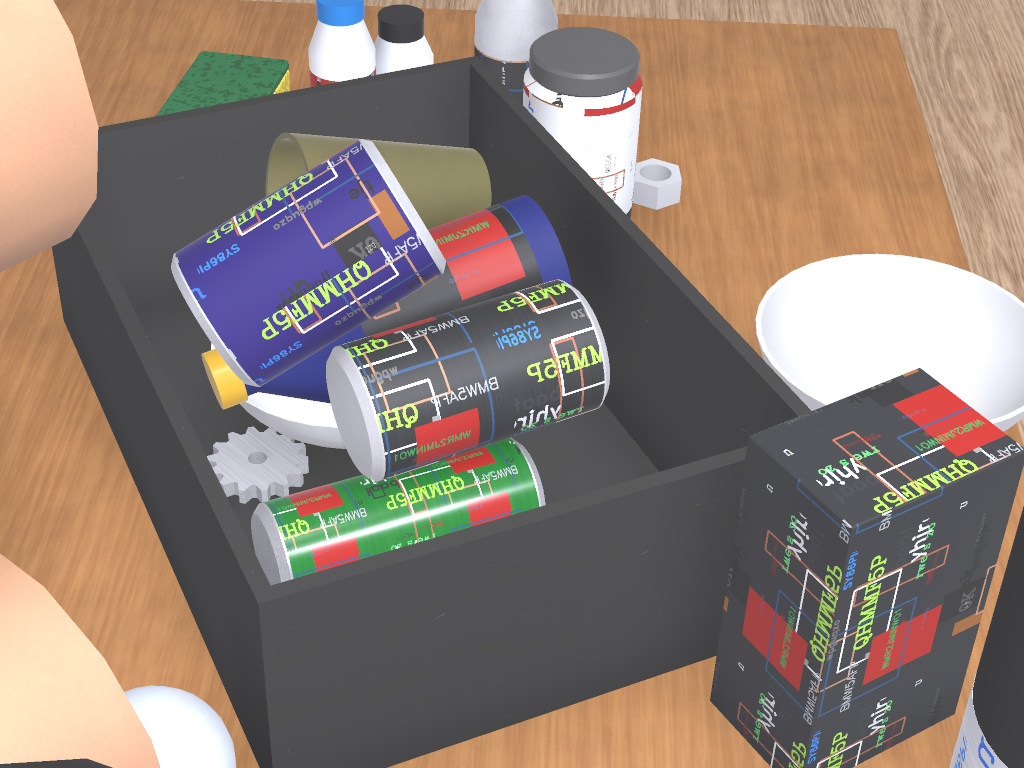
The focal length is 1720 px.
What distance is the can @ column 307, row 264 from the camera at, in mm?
~771 mm.
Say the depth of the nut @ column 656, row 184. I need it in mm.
~1102 mm.
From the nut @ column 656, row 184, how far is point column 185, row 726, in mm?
~546 mm.
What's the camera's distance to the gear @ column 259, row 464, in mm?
~883 mm.
